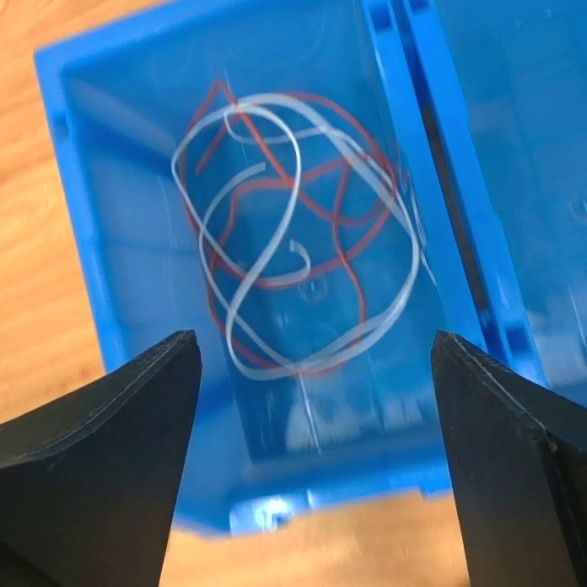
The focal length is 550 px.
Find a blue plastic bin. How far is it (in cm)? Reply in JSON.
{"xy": [276, 35], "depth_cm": 24.5}
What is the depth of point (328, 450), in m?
0.319
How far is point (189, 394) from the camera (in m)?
0.137
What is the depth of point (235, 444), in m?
0.307
